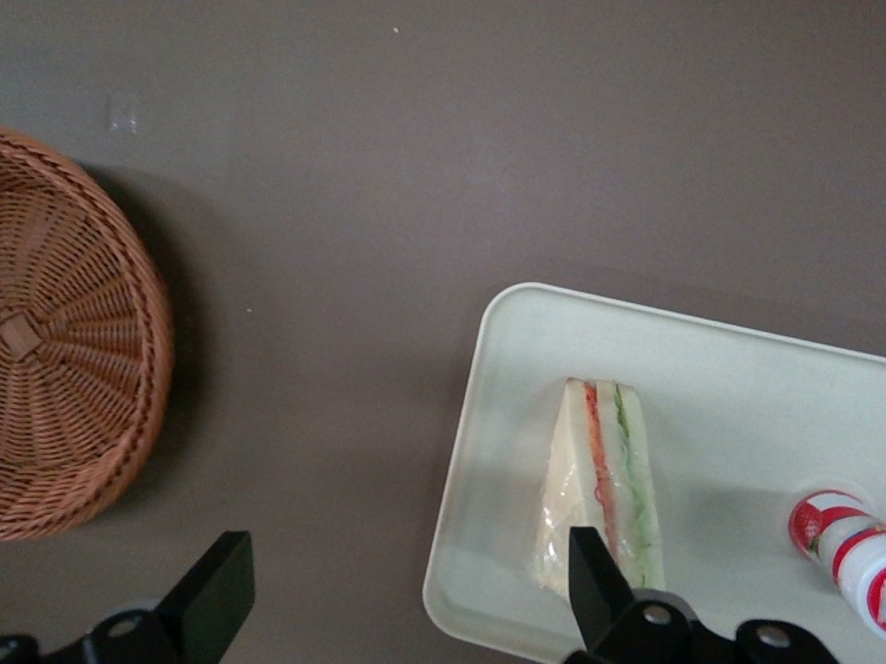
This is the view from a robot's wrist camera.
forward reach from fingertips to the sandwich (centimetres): 13.0
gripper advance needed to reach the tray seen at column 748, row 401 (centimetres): 18.7
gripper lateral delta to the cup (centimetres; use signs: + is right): +23.2
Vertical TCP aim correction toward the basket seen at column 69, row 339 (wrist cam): up
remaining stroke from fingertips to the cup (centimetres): 11.9
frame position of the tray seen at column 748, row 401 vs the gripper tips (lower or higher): higher
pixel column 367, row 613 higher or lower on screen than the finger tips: lower
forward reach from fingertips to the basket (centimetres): 25.5
